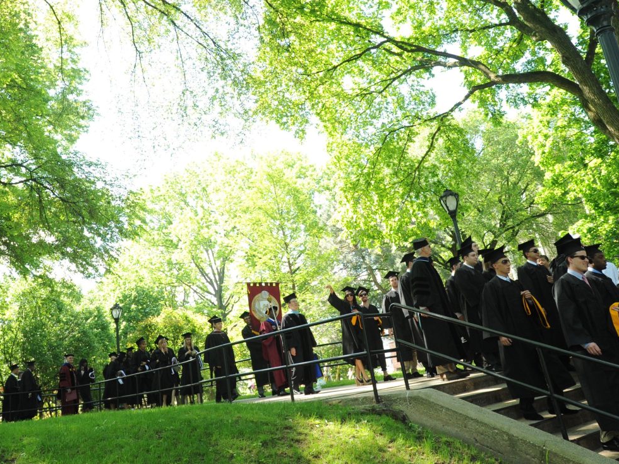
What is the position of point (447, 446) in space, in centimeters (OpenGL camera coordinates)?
(145, -225, -593)

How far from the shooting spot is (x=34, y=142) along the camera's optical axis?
56.4 feet

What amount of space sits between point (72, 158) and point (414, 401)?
13.5 metres

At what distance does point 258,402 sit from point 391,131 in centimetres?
1013

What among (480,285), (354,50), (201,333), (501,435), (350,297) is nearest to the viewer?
(501,435)

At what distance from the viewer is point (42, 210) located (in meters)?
15.3

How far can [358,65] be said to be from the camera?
16.6 meters

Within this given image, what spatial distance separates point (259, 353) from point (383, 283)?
2189 cm

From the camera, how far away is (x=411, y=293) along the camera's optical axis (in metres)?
9.25

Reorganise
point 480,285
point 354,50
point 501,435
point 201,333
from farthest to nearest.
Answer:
point 201,333 → point 354,50 → point 480,285 → point 501,435

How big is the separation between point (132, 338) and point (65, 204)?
15.7 m

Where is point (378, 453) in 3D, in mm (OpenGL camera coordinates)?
(698, -2233, -5704)

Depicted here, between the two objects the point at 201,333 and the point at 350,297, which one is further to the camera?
the point at 201,333

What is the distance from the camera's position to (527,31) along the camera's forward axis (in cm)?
1243

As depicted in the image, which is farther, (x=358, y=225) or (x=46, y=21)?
(x=358, y=225)

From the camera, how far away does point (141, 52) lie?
12627 millimetres

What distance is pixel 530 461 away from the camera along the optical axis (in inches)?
219

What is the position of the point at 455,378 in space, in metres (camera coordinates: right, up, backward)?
(2.13, -2.14, -8.25)

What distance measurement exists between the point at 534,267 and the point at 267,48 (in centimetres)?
760

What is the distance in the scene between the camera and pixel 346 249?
1376 inches

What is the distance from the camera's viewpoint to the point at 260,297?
16.4 meters

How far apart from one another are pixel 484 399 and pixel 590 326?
160cm

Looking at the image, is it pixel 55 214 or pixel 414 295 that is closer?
pixel 414 295
